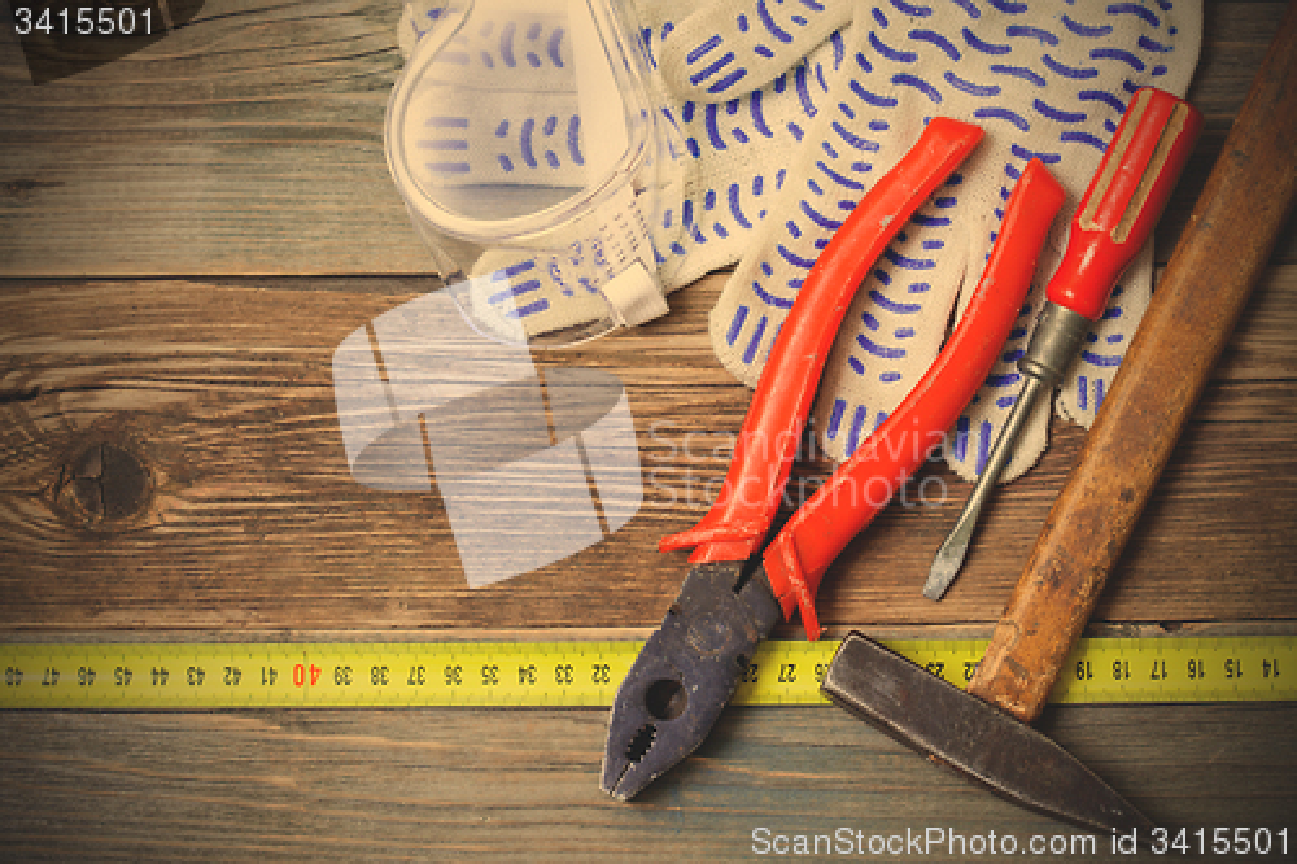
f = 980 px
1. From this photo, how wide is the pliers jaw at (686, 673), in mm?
26 mm
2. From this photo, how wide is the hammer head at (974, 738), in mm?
19 mm
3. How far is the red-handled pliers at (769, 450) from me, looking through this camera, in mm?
263 mm
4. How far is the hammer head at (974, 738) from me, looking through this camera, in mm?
256 mm
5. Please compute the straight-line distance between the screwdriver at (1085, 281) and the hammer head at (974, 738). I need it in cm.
12.5 cm
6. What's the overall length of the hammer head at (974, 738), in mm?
94 mm
